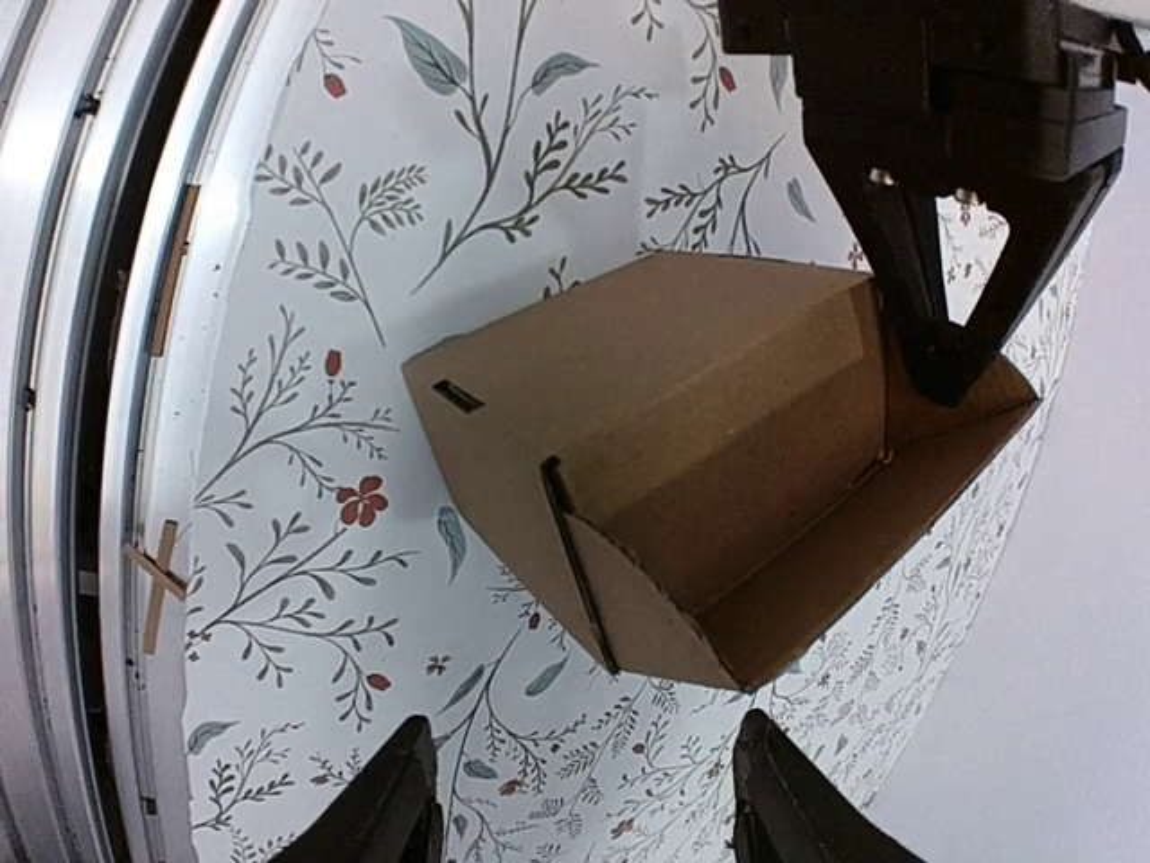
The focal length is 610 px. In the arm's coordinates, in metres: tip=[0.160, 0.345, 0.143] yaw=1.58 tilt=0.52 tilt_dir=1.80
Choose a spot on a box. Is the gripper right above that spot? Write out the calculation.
Box: pixel (692, 444)
Spot straight below the gripper: (391, 479)
Error right in the image ≈ 0.043 m
Error up in the image ≈ 0.036 m
Image right, in the arm's axes = (cos(yaw), sin(yaw)) = (cos(1.58), sin(1.58)) = (-0.009, 1.000)
Image up, in the arm's axes = (-sin(yaw), cos(yaw)) = (-1.000, -0.009)
Move = error right * image right + error up * image up = 0.043 * (-0.009, 1.000) + 0.036 * (-1.000, -0.009) = (-0.036, 0.043) m
Goal = tip + move = (0.160, 0.345) + (-0.036, 0.043) = (0.124, 0.388) m
Length of the move = sqrt((-0.036)^2 + 0.043^2) = 0.056 m
Lined up (within 0.02 m)? 0.056 >= 0.02, so no
